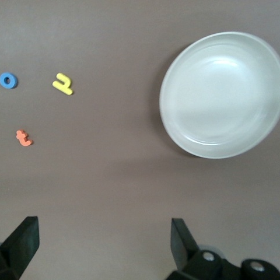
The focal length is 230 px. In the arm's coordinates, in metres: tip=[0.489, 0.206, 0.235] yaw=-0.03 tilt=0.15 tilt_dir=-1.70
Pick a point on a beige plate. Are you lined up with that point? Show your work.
Beige plate: pixel (223, 94)
Where the gripper would land: (115, 138)
Gap right in the image ≈ 0.180 m
Gap up in the image ≈ 0.075 m
Image right, in the arm's axes = (cos(yaw), sin(yaw)) = (cos(-0.03), sin(-0.03)) = (1.000, -0.030)
Image up, in the arm's axes = (-sin(yaw), cos(yaw)) = (0.030, 1.000)
Move = gap right · image right + gap up · image up = 0.180 · (1.000, -0.030) + 0.075 · (0.030, 1.000) = (0.182, 0.070) m
Target = tip + move = (0.489, 0.206) + (0.182, 0.070) = (0.671, 0.276) m
Length of the move = √(0.182² + 0.070²) = 0.195 m
Lined up (within 0.02 m)? 0.195 ≥ 0.02, so no
